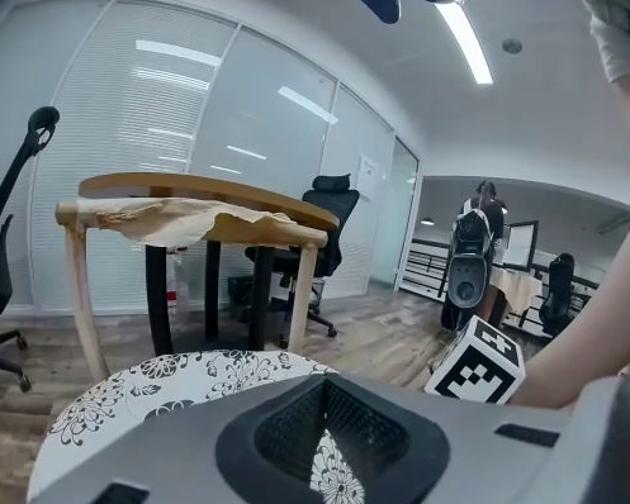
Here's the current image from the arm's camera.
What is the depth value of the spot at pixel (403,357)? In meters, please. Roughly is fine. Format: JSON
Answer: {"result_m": 1.10}
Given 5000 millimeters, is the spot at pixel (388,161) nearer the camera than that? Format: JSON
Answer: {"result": true}
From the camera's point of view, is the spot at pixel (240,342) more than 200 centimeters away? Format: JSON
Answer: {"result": false}
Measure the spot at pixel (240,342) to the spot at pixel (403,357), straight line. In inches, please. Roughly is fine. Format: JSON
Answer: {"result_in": 42}
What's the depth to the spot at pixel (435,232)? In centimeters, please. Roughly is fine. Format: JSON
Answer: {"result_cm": 302}
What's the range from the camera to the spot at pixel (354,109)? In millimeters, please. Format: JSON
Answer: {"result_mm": 1866}
